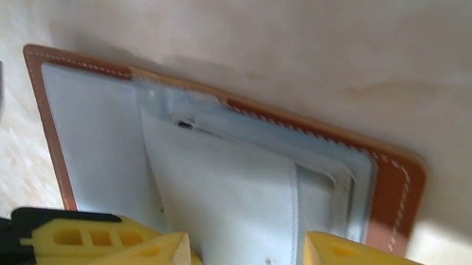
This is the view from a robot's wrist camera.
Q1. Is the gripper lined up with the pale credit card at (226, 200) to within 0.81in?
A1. yes

